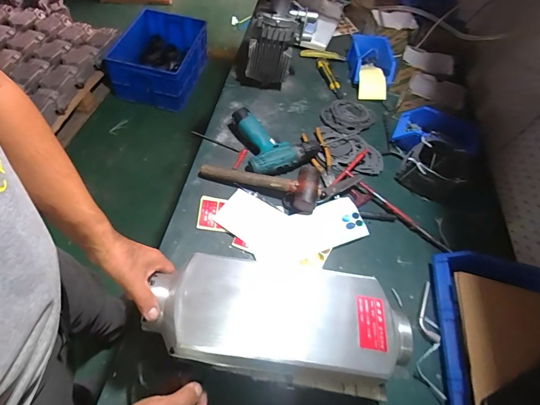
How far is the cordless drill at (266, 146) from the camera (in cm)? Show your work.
Edge pixels: (232, 114), (317, 154)
Physical span across the view ~ 24.0 cm
Span in the image = sqrt((317 - 232)**2 + (154 - 114)**2) = 94 px
Focal length ~ 330 px
Distance = focal length * physical span / span in the image = 330 * 24.0 / 94 = 84.3 cm
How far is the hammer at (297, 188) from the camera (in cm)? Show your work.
Edge pixels: (202, 166), (315, 206)
Physical span across the view ~ 28.2 cm
Span in the image = sqrt((315 - 202)**2 + (206 - 166)**2) = 120 px
Distance = focal length * physical span / span in the image = 330 * 28.2 / 120 = 77.5 cm
